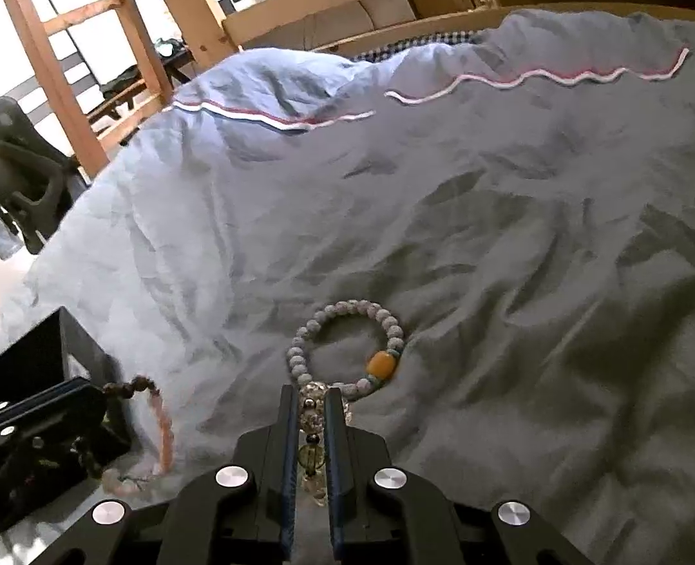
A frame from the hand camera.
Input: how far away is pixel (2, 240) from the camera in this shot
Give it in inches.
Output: 40.8 inches
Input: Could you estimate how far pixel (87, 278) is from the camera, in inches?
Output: 14.2 inches
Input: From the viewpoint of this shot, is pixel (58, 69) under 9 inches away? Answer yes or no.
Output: No
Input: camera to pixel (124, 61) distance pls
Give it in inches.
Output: 76.8 inches
